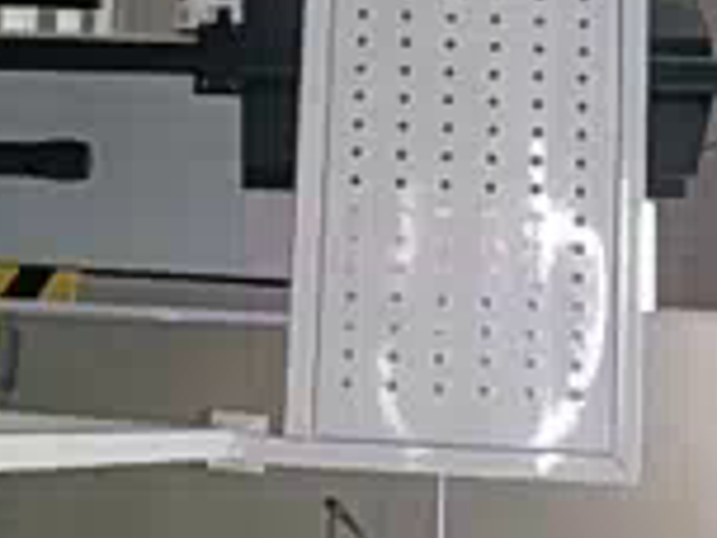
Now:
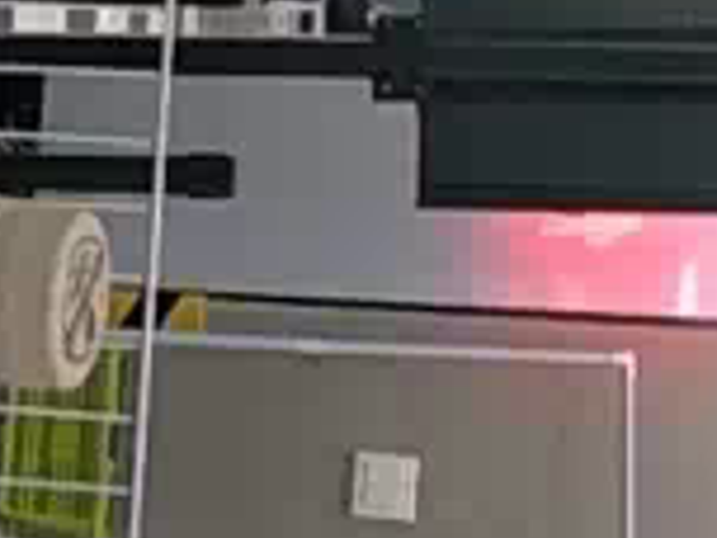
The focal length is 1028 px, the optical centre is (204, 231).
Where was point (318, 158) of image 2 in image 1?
[182, 146]
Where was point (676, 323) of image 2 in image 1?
hidden
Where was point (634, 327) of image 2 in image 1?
hidden
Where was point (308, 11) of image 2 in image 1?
[226, 6]
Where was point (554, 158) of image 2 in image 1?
hidden
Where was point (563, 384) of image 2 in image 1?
hidden
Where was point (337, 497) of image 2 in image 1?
hidden
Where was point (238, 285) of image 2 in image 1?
[108, 261]
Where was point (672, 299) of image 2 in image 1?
hidden
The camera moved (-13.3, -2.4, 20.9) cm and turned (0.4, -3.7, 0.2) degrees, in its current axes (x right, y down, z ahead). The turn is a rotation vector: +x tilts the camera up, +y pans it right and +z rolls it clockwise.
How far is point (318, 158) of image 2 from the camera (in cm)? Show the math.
Match in image 1: (182, 146)
Lens distortion: small
Without the rotation = (182, 146) rotated by (-0.4, 3.7, -0.2) degrees = (248, 153)
Parallax in x = 248 − 318 = -70 px
Pixels from centre = 248 − 204 = 44 px
Depth = (focal length × move right − pixels from centre × move ahead) / parallax = (1028 × (-13.3) − 44 × 20.9) / (-70) = (-13672.4 − 919.6) / (-70) = -14592 / (-70) = 208.5 cm
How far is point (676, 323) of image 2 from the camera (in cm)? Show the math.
Match in image 1: hidden, so can't triangulate
Depth by eye ≈ 194.7 cm
